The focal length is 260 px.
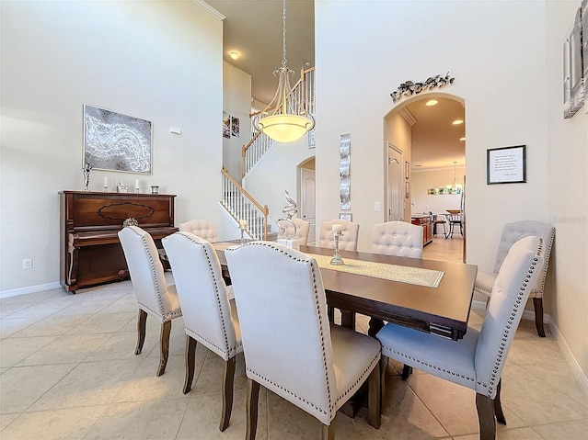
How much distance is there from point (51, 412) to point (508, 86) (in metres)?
4.45

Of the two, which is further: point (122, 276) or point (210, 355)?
point (122, 276)

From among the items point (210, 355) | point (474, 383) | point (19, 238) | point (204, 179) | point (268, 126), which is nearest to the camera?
point (474, 383)

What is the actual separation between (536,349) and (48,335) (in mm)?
4032

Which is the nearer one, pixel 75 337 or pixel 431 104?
pixel 75 337

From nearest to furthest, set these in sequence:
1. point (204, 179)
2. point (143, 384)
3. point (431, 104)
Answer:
point (143, 384)
point (431, 104)
point (204, 179)

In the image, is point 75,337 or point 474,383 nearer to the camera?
point 474,383

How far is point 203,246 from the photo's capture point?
4.23ft

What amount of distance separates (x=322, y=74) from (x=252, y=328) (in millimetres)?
4129

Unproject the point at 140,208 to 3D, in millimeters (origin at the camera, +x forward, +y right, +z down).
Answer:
(4123, -2401, -188)

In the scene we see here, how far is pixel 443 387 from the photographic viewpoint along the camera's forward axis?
5.42ft

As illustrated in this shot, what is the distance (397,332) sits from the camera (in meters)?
1.42

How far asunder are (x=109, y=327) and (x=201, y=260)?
1927 mm

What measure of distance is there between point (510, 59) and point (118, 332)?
15.2 ft

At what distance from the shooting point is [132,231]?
5.79 ft

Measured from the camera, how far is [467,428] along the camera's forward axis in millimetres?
1328

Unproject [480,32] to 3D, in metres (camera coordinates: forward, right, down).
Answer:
(2.87, 2.02, -2.04)

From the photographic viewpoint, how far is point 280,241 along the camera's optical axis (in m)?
2.51

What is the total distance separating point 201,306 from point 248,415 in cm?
55

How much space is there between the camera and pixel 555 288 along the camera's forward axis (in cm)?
234

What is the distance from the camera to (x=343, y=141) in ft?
12.7

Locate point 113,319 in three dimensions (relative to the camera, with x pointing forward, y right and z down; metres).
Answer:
(2.66, -1.82, 1.00)

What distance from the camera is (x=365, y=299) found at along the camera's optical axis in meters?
1.18
